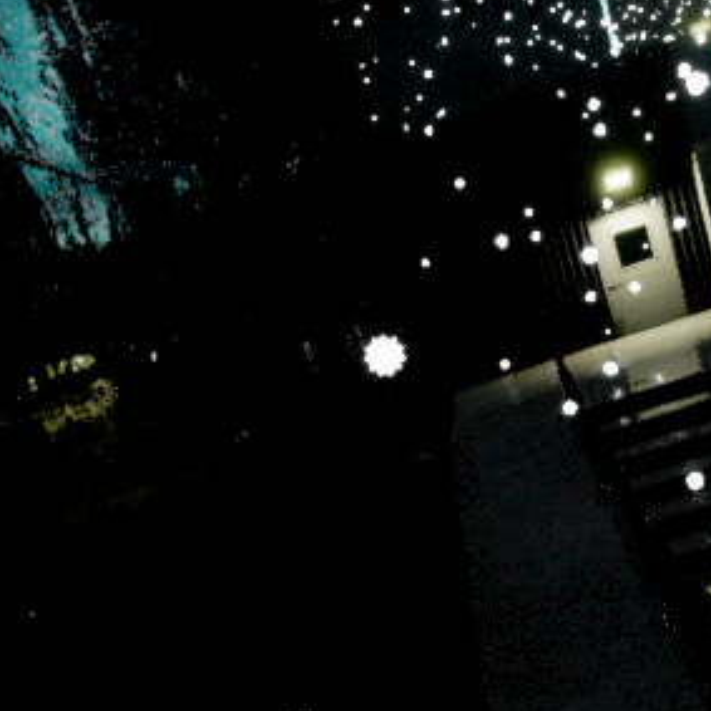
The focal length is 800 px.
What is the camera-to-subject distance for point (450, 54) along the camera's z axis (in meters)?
32.2

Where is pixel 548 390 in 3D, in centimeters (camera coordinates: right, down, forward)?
(310, 58, 1246)

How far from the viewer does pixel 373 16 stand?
106 ft

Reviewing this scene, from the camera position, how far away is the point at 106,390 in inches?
222

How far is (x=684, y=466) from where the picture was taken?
28.6 feet

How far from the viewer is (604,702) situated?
5179 millimetres

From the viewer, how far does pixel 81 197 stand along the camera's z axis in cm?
645

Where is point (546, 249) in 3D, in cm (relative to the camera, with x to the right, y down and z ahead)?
(392, -204, 1630)

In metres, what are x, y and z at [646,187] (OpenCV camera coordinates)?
(5.83, -3.26, 15.97)

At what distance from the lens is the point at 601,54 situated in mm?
30953

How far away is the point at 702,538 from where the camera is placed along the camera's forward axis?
7.67 meters

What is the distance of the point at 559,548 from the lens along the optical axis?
7.20m
